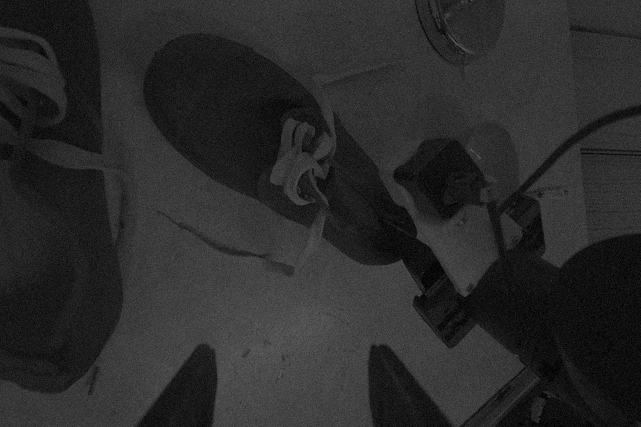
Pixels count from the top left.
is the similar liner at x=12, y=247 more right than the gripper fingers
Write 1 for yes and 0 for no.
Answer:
0
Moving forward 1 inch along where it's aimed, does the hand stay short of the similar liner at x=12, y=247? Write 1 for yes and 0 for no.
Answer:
1
